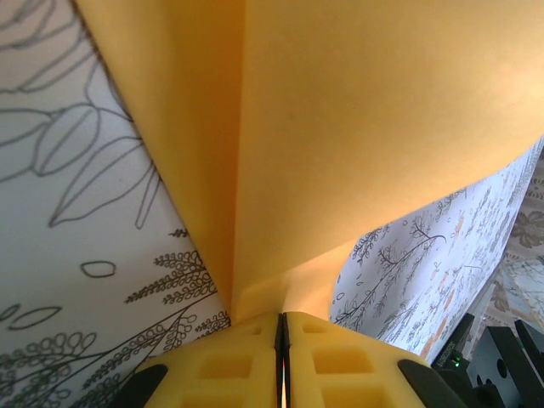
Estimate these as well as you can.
Prompt: Camera-to-folded paper at x=357, y=127 range in millimeters? A rough figure will do.
Response: 76 millimetres

Prompt: What depth does the camera see point x=321, y=83 at in millimeters? A rough figure will do.
Response: 66 millimetres

Prompt: How far into the scene is point x=170, y=368, counting from the camera in millimeters? A rough figure will do.
Response: 62 millimetres

Prompt: Find which of point x=344, y=48 and point x=518, y=200 lies farther from the camera.
Response: point x=518, y=200

Prompt: Give me the direct distance from the folded paper at x=357, y=127 to point x=344, y=48. Use millimeters. A rough figure will do.
Response: 18 millimetres

